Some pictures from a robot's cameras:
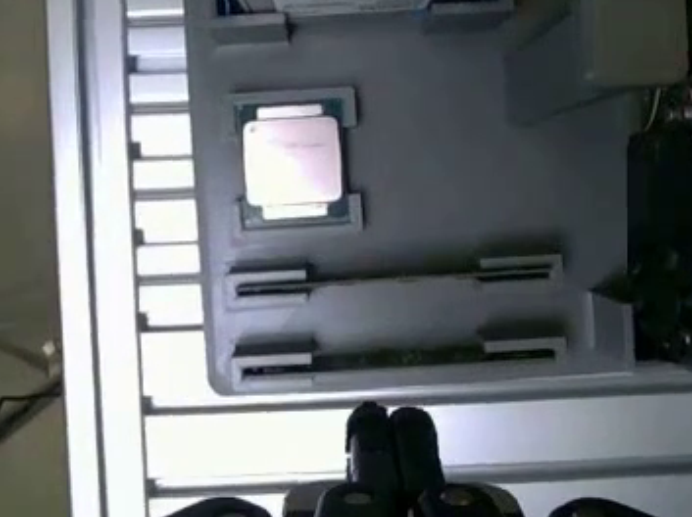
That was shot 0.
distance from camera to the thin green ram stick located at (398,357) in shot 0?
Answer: ~352 mm
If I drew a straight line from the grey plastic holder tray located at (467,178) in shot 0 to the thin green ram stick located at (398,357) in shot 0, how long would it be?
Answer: ~86 mm
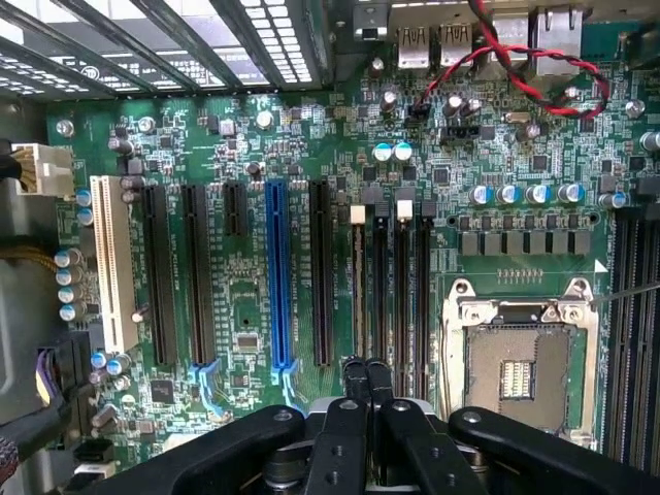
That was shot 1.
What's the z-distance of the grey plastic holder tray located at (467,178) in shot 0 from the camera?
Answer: ~350 mm
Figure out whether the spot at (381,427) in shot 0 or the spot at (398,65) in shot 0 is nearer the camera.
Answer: the spot at (381,427) in shot 0
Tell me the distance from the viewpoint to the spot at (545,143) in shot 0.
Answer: ~349 mm
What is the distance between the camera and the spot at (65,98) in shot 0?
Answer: ~351 mm
